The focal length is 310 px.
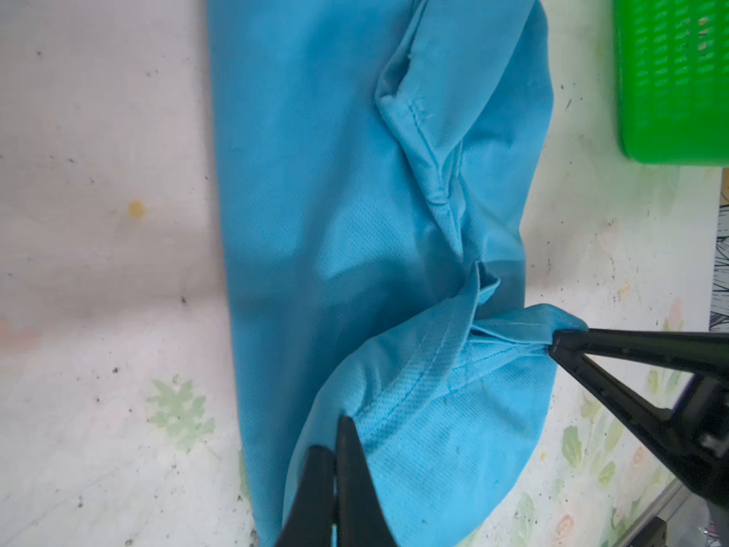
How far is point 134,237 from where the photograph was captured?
11.4cm

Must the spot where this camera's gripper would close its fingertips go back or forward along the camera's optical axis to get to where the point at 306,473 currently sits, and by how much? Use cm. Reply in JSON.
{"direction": "back", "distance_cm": 2.4}

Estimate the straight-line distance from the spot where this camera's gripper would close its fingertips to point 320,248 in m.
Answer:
0.07

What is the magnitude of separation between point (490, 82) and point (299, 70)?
8.8 centimetres

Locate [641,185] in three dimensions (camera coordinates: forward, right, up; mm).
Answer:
(330, 272, 82)

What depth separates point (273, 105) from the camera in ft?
0.41

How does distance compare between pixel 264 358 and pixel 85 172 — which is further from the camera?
pixel 264 358

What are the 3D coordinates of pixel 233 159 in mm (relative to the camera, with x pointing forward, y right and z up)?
(123, -56, 45)

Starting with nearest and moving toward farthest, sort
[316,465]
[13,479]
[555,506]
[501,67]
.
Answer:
[316,465], [13,479], [501,67], [555,506]

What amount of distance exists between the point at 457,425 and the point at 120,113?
195 millimetres

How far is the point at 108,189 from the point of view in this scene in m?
0.11

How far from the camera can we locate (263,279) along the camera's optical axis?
135 mm

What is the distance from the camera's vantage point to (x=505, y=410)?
0.602 feet

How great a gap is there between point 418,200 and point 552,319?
10.3 cm

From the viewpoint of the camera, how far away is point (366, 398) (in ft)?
0.37

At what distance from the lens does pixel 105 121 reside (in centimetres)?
10.5

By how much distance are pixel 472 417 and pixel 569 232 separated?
0.19m

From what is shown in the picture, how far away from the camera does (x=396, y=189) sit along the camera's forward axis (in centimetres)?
14.4

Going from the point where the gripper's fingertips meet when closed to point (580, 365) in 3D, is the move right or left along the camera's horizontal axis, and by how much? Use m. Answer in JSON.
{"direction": "right", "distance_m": 0.128}

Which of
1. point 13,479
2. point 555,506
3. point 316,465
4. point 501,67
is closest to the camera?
point 316,465

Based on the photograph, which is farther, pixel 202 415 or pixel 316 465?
pixel 202 415

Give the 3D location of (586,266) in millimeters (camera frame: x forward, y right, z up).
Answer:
(293, 195, 6)

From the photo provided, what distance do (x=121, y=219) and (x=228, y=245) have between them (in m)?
0.04

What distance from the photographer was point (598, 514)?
1.181 ft

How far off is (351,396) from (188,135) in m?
0.12

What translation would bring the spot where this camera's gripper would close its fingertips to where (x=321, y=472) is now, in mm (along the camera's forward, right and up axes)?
(-23, 0, 5)
